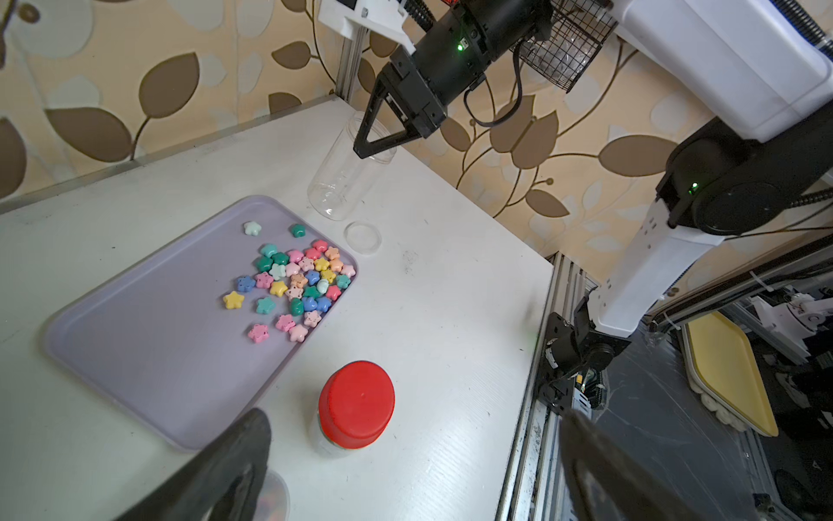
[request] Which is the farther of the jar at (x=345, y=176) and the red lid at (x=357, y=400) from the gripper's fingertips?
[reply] jar
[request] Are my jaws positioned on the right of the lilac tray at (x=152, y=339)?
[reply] Yes
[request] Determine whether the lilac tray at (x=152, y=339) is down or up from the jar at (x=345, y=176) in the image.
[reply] down
